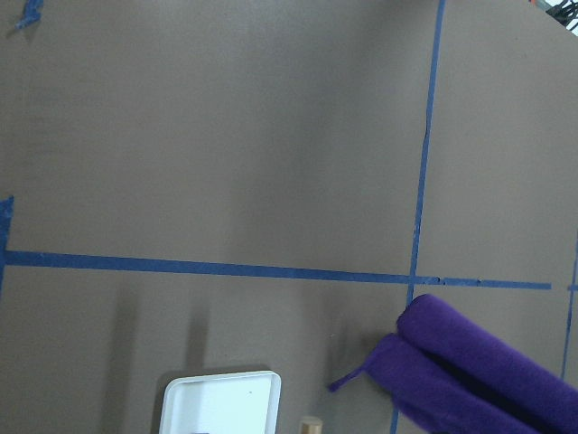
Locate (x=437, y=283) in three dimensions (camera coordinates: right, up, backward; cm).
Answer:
(18.4, -7.9, -52.1)

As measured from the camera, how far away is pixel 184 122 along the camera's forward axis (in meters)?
0.343

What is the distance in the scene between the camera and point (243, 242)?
14.84 inches

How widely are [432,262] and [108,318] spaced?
0.368 metres

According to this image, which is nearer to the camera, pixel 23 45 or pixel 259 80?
pixel 23 45

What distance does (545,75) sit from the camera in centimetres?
63.4

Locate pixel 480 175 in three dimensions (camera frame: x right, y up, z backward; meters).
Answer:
(0.253, 0.058, -0.557)

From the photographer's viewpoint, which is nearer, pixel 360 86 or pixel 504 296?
pixel 360 86

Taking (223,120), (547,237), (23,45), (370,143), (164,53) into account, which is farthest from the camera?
(547,237)

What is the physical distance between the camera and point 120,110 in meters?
0.317

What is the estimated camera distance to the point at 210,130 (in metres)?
0.356

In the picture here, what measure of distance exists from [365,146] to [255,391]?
0.885 ft

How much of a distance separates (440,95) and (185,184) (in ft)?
1.104

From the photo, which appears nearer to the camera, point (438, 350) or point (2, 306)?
point (2, 306)

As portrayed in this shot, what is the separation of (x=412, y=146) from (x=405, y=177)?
0.123 ft

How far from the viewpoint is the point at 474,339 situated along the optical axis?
0.408 meters

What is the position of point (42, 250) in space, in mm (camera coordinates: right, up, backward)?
(-173, -22, -294)

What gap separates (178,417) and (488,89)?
1.757 feet

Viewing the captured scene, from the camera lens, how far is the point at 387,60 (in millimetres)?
461

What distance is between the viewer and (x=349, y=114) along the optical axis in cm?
43.5

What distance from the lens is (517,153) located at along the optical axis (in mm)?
603

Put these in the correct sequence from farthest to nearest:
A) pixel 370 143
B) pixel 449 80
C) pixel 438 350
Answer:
1. pixel 449 80
2. pixel 370 143
3. pixel 438 350

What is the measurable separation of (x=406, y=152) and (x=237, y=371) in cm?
29.9
